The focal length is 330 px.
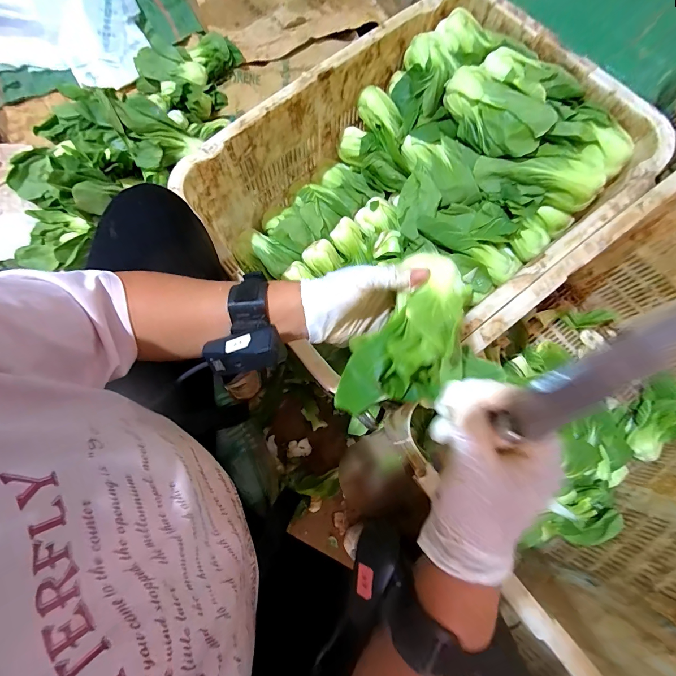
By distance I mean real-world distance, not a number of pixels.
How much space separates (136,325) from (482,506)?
0.314 m

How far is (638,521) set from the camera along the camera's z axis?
23.63 inches

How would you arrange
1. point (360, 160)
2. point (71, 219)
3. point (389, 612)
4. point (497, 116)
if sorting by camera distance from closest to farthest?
1. point (389, 612)
2. point (497, 116)
3. point (360, 160)
4. point (71, 219)

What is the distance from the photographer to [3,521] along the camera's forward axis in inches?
6.20

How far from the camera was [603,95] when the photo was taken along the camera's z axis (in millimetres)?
560

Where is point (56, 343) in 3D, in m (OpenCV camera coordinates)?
(-0.210, 0.004, 0.236)

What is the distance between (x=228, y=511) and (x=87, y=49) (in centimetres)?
139.3

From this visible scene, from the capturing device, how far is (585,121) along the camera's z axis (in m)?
0.547

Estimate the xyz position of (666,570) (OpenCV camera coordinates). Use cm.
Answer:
(47.6, 34.0, 50.3)

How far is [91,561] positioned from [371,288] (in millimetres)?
266

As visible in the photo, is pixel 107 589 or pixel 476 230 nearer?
pixel 107 589

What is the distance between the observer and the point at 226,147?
52.3cm

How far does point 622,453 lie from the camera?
69.6 cm

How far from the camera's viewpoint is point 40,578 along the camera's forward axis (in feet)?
0.529

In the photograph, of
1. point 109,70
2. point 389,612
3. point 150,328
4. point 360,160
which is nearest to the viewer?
point 389,612

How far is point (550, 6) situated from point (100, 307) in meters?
0.935

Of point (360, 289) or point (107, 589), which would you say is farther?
point (360, 289)

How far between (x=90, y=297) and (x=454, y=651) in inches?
14.42

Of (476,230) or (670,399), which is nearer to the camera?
(476,230)

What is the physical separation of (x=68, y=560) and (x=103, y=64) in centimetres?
133.3

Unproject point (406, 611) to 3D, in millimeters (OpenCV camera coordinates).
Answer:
(46, 190, 227)

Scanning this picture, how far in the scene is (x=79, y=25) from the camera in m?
0.968

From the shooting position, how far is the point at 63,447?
199 mm
